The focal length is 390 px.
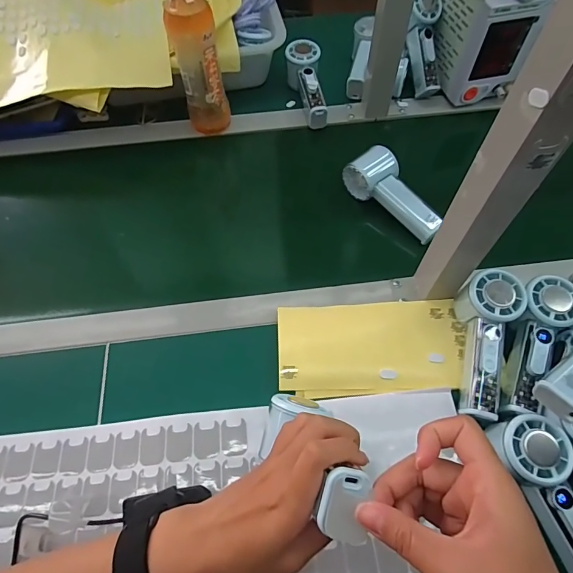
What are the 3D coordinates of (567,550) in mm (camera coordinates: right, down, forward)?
(237, 222, 325)

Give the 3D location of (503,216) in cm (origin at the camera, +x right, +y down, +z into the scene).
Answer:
(18.9, -6.1, 33.6)

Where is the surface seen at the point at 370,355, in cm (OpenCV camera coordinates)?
(9.3, 7.7, 43.1)

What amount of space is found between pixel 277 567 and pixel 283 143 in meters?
1.036

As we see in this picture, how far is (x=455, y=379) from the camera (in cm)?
41.6

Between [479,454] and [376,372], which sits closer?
[479,454]

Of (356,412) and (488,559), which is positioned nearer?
(488,559)

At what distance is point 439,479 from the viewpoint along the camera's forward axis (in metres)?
0.233

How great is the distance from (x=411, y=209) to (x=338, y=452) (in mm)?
357

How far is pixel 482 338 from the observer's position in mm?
400

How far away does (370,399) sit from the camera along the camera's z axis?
1.342 feet

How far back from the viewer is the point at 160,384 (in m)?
0.523

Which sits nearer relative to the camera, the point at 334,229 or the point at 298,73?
the point at 298,73

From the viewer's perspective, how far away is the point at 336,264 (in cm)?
102.2

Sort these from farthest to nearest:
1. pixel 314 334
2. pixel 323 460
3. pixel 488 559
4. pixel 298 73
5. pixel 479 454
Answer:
1. pixel 298 73
2. pixel 314 334
3. pixel 323 460
4. pixel 479 454
5. pixel 488 559

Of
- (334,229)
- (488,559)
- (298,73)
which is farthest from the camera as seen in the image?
(334,229)

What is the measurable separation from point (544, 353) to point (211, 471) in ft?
1.136

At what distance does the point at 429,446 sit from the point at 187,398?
1.262ft

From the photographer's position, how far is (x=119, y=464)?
1.229ft

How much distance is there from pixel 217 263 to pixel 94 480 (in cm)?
98.5

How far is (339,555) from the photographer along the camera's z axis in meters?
0.339

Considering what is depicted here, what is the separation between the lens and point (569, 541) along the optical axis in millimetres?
323

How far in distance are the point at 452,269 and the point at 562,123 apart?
7.29 inches
